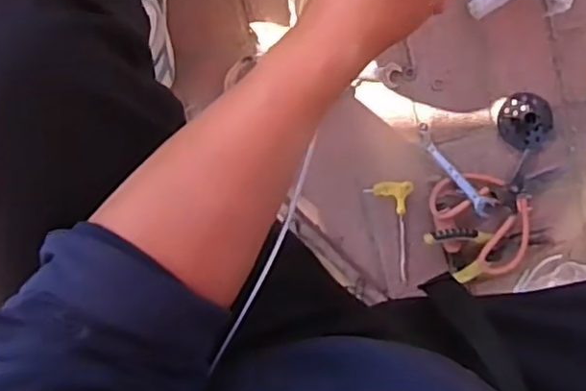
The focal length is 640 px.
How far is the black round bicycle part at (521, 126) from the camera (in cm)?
86.9
